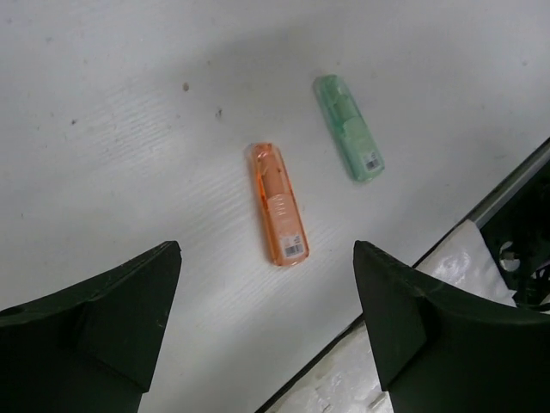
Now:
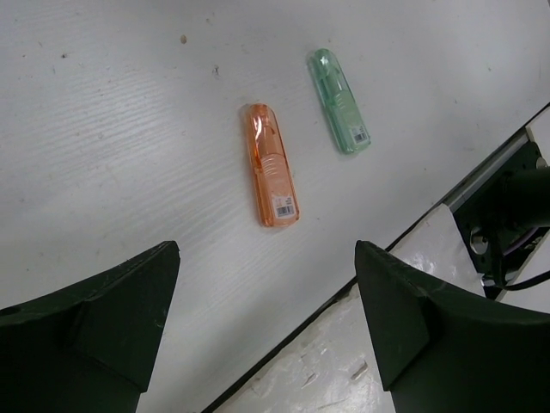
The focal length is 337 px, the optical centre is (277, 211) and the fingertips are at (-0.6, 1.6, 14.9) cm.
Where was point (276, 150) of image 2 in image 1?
[282, 189]
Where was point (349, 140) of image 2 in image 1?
[360, 168]
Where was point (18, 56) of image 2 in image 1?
[33, 128]
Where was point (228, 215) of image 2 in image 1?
[237, 256]
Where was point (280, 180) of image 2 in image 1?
[287, 220]
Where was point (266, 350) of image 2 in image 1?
[281, 384]
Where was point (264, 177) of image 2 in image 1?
[271, 218]
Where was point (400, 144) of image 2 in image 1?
[418, 163]
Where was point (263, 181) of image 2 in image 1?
[271, 222]
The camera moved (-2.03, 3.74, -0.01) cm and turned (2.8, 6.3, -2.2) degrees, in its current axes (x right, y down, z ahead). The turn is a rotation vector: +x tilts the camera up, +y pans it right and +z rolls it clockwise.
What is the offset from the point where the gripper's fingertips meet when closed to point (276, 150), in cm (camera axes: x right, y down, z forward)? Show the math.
Same point in image 1: (282, 189)
Lens distortion: small
Without the rotation = (282, 189) rotated by (-2.8, -6.3, 2.2) degrees = (245, 205)
Shift in y = 205 - 150 = 55 px
Pixels from centre = 205 - 211 = -6 px
Depth = (focal length * move down - pixels from centre * move ahead) / shift = (337 * 3.74 - (-6) * (-0.01)) / 55 = (1260.38 - 0.06) / 55 = 1260.32 / 55 = 22.9 cm
Right of the camera = (x - centre x) * depth / focal length = (276 - 277) * 22.9 / 337 = -0.1 cm
Down from the camera = (y - centre y) * depth / focal length = (150 - 211) * 22.9 / 337 = -4.1 cm
From the fingertips = (right, down, depth) - fingertips = (-0.1, -4.1, 22.9) - (-0.6, 1.6, 14.9) = (0.5, -5.7, 8.0) cm
Would closing now pinch that exact spot? no
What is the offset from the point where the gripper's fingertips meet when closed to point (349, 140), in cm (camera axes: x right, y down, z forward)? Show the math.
Same point in image 1: (360, 168)
Lens distortion: small
Without the rotation = (360, 168) rotated by (-2.8, -6.3, 2.2) degrees = (323, 188)
Shift in y = 188 - 140 = 48 px
Pixels from centre = 188 - 211 = -23 px
Depth = (focal length * move down - pixels from centre * move ahead) / shift = (337 * 3.74 - (-23) * (-0.01)) / 48 = (1260.38 - 0.23) / 48 = 1260.15 / 48 = 26.3 cm
Right of the camera = (x - centre x) * depth / focal length = (349 - 277) * 26.3 / 337 = 5.6 cm
Down from the camera = (y - centre y) * depth / focal length = (140 - 211) * 26.3 / 337 = -5.5 cm
From the fingertips = (right, down, depth) - fingertips = (5.6, -5.5, 26.3) - (-0.6, 1.6, 14.9) = (6.2, -7.1, 11.4) cm
Would closing now pinch that exact spot? no
